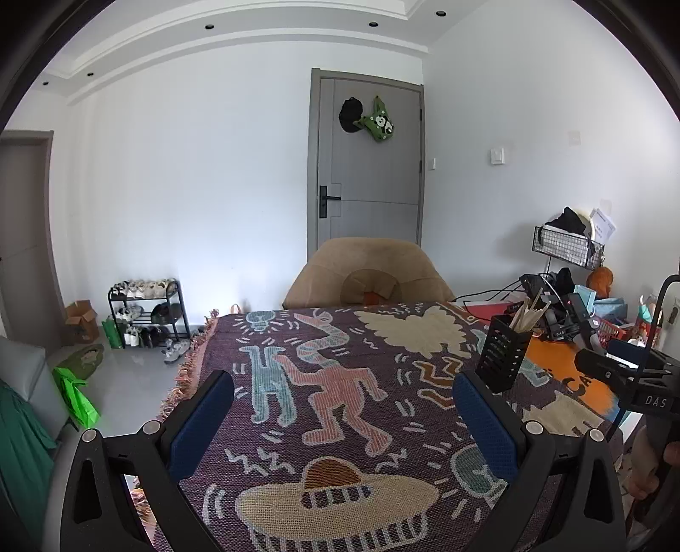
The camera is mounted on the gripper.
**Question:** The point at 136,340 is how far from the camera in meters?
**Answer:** 1.57m

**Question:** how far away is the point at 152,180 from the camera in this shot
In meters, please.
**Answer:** 1.43m

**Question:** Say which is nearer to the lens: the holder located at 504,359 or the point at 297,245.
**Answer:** the holder located at 504,359

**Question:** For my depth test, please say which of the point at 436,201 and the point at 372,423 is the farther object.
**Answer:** the point at 436,201

